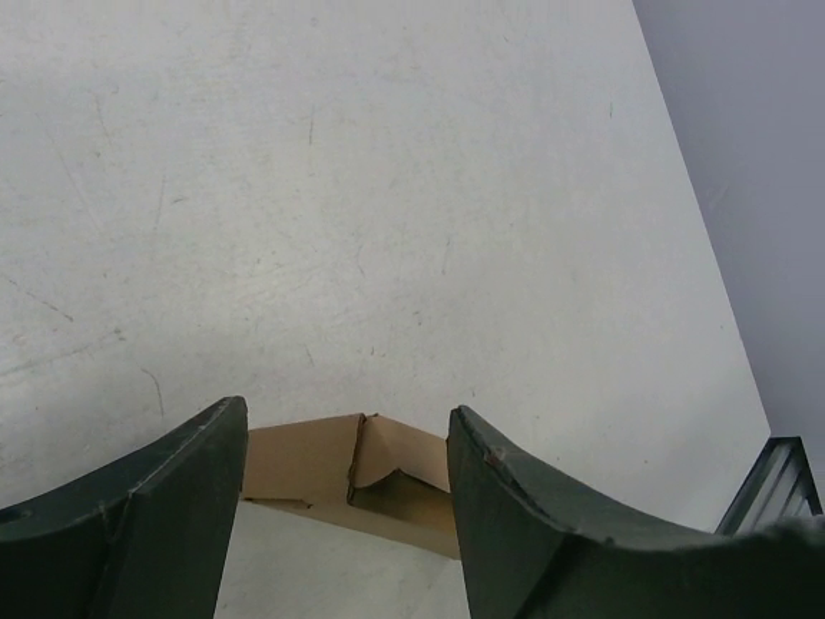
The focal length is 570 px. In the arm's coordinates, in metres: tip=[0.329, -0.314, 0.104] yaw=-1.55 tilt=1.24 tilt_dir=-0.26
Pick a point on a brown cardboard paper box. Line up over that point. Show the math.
Brown cardboard paper box: at (368, 473)
Spot straight below the gripper: (213, 439)
Gap right in the image ≈ 0.009 m
Gap up in the image ≈ -0.015 m
Image right, in the arm's axes = (cos(yaw), sin(yaw)) = (cos(-1.55), sin(-1.55)) = (0.021, -1.000)
Image up, in the arm's axes = (-sin(yaw), cos(yaw)) = (1.000, 0.021)
Move = gap right × image right + gap up × image up = 0.009 × (0.021, -1.000) + (-0.015) × (1.000, 0.021) = (-0.015, -0.009) m
New position = tip + move = (0.329, -0.314) + (-0.015, -0.009) = (0.314, -0.323) m
Distance to move = √((-0.015)² + (-0.009)²) = 0.017 m
Lined up already (within 0.02 m)? 0.017 < 0.02, so yes
